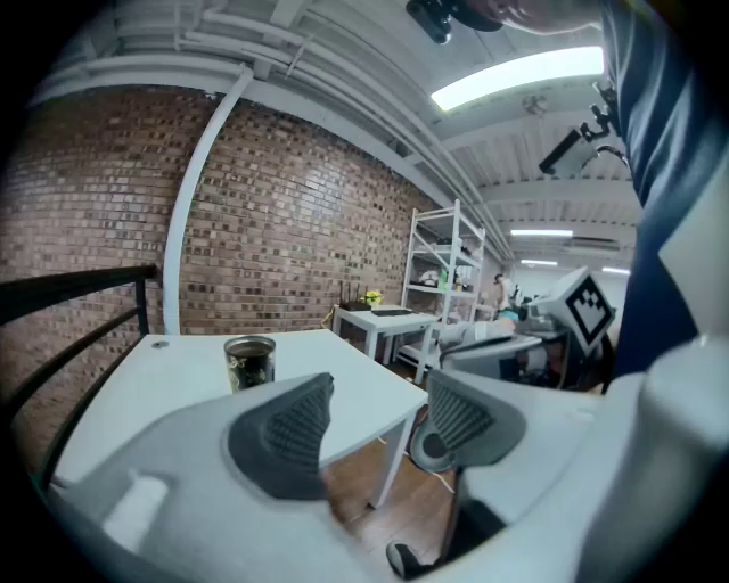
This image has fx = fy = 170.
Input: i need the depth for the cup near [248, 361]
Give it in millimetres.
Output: It's 200mm away.
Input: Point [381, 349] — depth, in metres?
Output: That's 2.180m.
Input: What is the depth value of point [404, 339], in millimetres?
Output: The camera is 2423mm from point [404, 339].
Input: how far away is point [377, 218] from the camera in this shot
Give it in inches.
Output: Looks like 68.5in.
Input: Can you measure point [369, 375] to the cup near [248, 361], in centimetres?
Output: 37.4cm
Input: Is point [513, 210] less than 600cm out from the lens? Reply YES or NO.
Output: YES.
